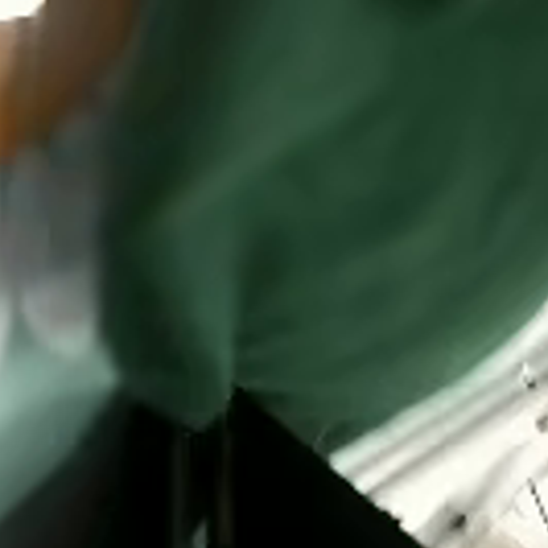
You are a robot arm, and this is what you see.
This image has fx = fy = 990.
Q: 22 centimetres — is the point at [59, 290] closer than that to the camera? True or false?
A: True.
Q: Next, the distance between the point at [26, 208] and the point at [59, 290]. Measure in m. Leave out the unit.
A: 0.020
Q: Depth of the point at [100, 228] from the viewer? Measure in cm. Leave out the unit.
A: 14.5
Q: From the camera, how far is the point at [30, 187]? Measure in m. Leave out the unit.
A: 0.130
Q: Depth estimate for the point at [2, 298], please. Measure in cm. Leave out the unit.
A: 14.1
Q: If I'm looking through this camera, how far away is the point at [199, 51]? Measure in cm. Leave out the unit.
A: 13.3
